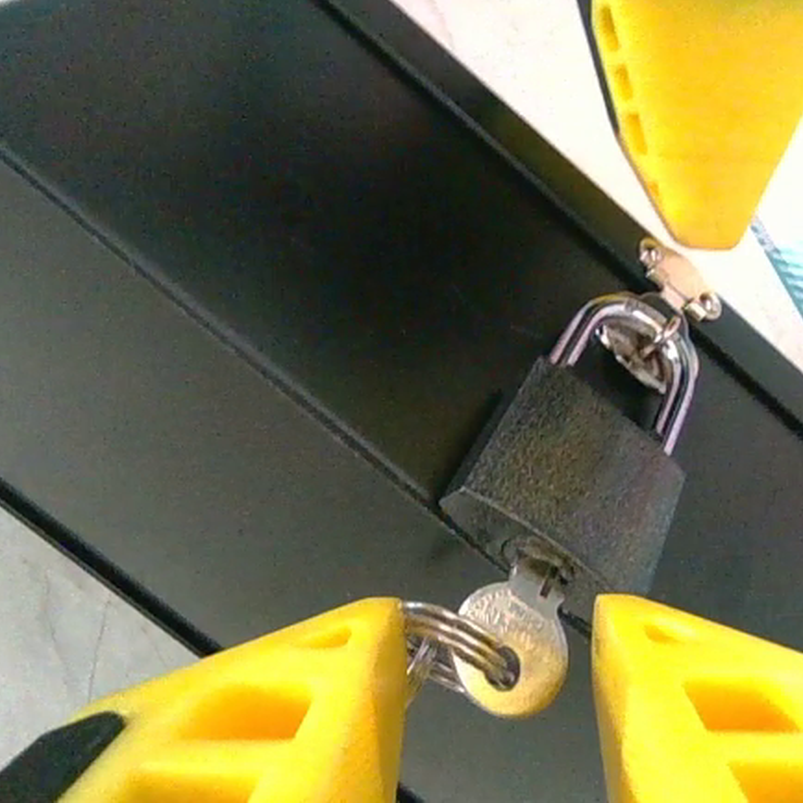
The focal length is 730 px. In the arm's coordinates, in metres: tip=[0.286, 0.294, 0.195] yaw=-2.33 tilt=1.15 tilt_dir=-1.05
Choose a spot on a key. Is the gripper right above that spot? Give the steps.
Key: pixel (524, 644)
Going straight down, the gripper lands at: (471, 646)
Gap right in the picture: about 0.008 m
Gap up in the picture: about 0.001 m
Picture right, in the arm's axes = (cos(yaw), sin(yaw)) = (cos(-2.33), sin(-2.33)) = (-0.688, -0.725)
Picture up, in the arm's axes = (-sin(yaw), cos(yaw)) = (0.725, -0.688)
Move = gap right * picture right + gap up * picture up = 0.008 * (-0.688, -0.725) + 0.001 * (0.725, -0.688) = (-0.005, -0.006) m
Goal = tip + move = (0.286, 0.294) + (-0.005, -0.006) = (0.281, 0.288) m
Length of the move = sqrt((-0.005)^2 + (-0.006)^2) = 0.008 m
Lined up (within 0.02 m)? 0.008 < 0.02, so yes
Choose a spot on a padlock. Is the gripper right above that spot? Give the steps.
Padlock: pixel (570, 470)
Going straight down, the gripper lands at: (471, 646)
Gap right in the picture: about 0.013 m
Gap up in the picture: about 0.027 m
Picture right, in the arm's axes = (cos(yaw), sin(yaw)) = (cos(-2.33), sin(-2.33)) = (-0.688, -0.725)
Picture up, in the arm's axes = (-sin(yaw), cos(yaw)) = (0.725, -0.688)
Move = gap right * picture right + gap up * picture up = 0.013 * (-0.688, -0.725) + 0.027 * (0.725, -0.688) = (0.011, -0.028) m
Goal = tip + move = (0.286, 0.294) + (0.011, -0.028) = (0.297, 0.266) m
Length of the move = sqrt(0.011^2 + (-0.028)^2) = 0.030 m
Lined up (within 0.02 m)? 0.030 >= 0.02, so no
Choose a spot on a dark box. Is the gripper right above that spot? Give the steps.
Dark box: pixel (237, 248)
Going straight down, the gripper lands at: (471, 646)
Gap right in the picture: about -0.042 m
Gap up in the picture: about 0.054 m
Picture right, in the arm's axes = (cos(yaw), sin(yaw)) = (cos(-2.33), sin(-2.33)) = (-0.688, -0.725)
Picture up, in the arm's axes = (-sin(yaw), cos(yaw)) = (0.725, -0.688)
Move = gap right * picture right + gap up * picture up = -0.042 * (-0.688, -0.725) + 0.054 * (0.725, -0.688) = (0.068, -0.007) m
Goal = tip + move = (0.286, 0.294) + (0.068, -0.007) = (0.354, 0.287) m
Length of the move = sqrt(0.068^2 + (-0.007)^2) = 0.068 m
Lined up (within 0.02 m)? 0.068 >= 0.02, so no
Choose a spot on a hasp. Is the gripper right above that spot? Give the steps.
Hasp: pixel (678, 276)
Going straight down, the gripper lands at: (471, 646)
Gap right in the picture: about 0.043 m
Gap up in the picture: about 0.077 m
Picture right, in the arm's axes = (cos(yaw), sin(yaw)) = (cos(-2.33), sin(-2.33)) = (-0.688, -0.725)
Picture up, in the arm's axes = (-sin(yaw), cos(yaw)) = (0.725, -0.688)
Move = gap right * picture right + gap up * picture up = 0.043 * (-0.688, -0.725) + 0.077 * (0.725, -0.688) = (0.026, -0.084) m
Goal = tip + move = (0.286, 0.294) + (0.026, -0.084) = (0.312, 0.210) m
Length of the move = sqrt(0.026^2 + (-0.084)^2) = 0.088 m
Lined up (within 0.02 m)? 0.088 >= 0.02, so no
